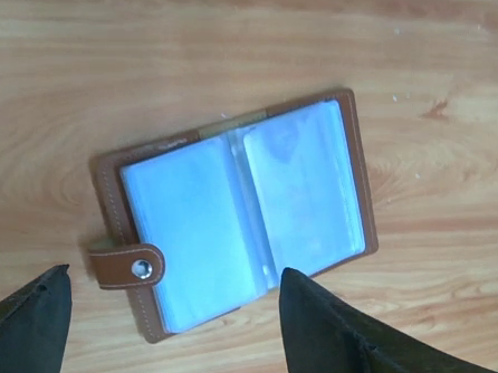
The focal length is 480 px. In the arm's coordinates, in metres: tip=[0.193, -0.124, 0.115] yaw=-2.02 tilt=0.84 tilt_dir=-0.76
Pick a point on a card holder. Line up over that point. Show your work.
Card holder: pixel (243, 191)
Where the gripper would land: (106, 231)
Offset right in the picture ≈ 0.073 m
Offset up in the picture ≈ 0.021 m
Picture right, in the arm's axes = (cos(yaw), sin(yaw)) = (cos(-2.02), sin(-2.02)) = (-0.434, -0.901)
Picture up, in the arm's axes = (-sin(yaw), cos(yaw)) = (0.901, -0.434)
Move = offset right * picture right + offset up * picture up = 0.073 * (-0.434, -0.901) + 0.021 * (0.901, -0.434) = (-0.013, -0.075) m
New position = tip + move = (0.193, -0.124) + (-0.013, -0.075) = (0.180, -0.199) m
Distance to move = sqrt((-0.013)^2 + (-0.075)^2) = 0.076 m
Lined up already (within 0.02 m)? 0.076 >= 0.02, so no
